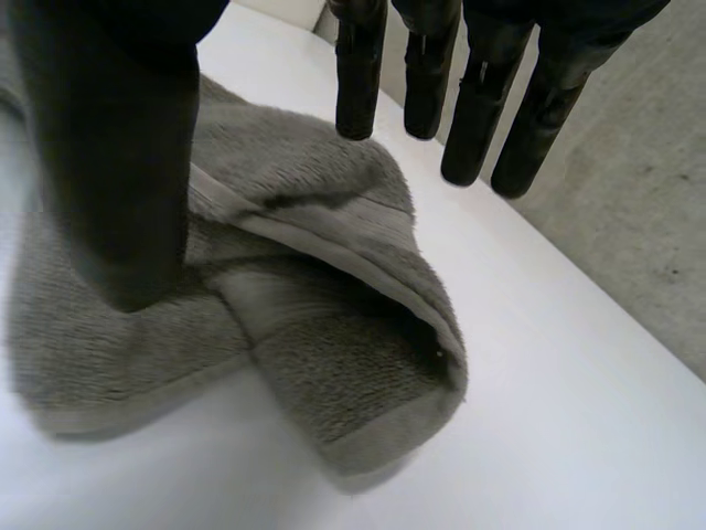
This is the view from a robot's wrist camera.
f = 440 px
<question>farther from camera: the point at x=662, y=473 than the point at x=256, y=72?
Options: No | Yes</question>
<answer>No</answer>
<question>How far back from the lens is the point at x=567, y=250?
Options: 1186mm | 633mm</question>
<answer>633mm</answer>
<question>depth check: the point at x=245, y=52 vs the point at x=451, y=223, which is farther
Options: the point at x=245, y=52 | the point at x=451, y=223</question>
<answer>the point at x=245, y=52</answer>
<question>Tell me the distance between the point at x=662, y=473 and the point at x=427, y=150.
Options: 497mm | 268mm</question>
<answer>497mm</answer>
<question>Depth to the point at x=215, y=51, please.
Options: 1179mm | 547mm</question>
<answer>547mm</answer>
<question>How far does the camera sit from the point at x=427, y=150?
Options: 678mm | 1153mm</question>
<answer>678mm</answer>
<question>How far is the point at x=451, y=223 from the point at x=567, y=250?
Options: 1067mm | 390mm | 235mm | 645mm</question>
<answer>235mm</answer>
